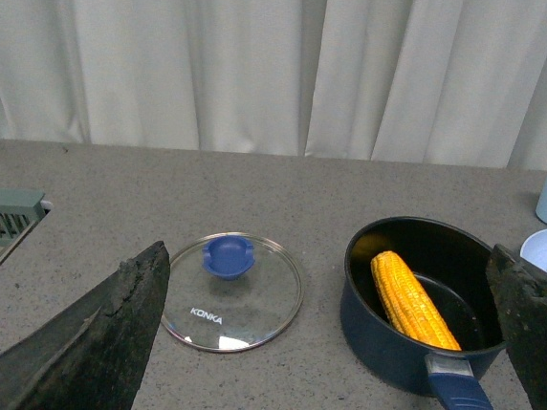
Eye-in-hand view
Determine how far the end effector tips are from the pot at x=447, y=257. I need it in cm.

38.1

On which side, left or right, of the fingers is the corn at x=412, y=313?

right

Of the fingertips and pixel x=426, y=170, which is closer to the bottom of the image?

the fingertips

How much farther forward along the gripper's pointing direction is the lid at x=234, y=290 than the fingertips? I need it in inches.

9.6

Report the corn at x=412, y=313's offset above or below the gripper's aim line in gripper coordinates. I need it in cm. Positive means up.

-21.5

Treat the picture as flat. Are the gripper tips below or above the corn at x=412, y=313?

above

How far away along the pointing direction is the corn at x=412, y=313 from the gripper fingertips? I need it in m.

0.171

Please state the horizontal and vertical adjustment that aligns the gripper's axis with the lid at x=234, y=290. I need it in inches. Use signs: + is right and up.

[-2.9, -10.2]

